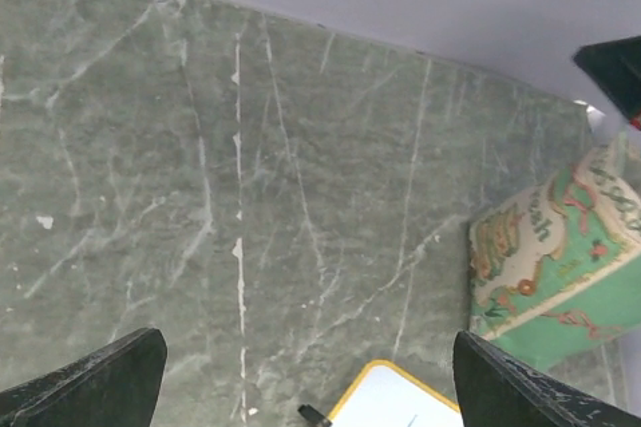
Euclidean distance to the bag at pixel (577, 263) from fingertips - 435 millimeters
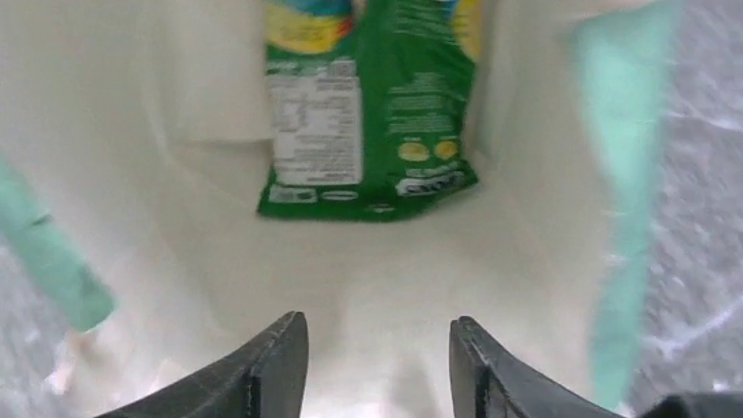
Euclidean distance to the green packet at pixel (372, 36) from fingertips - 211 millimeters
